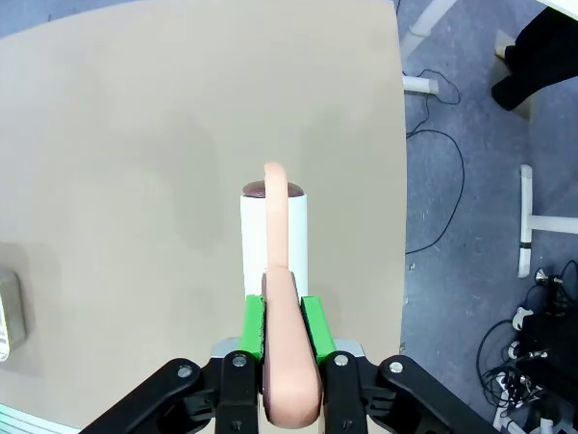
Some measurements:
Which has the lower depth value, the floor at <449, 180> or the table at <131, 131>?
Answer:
the table
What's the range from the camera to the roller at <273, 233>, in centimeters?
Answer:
19.7 centimeters
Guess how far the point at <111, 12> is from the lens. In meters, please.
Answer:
0.372 meters
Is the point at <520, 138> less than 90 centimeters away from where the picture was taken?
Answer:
nope
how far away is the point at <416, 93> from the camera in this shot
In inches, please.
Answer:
51.1 inches
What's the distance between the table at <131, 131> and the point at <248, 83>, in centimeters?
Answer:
15.0 centimeters
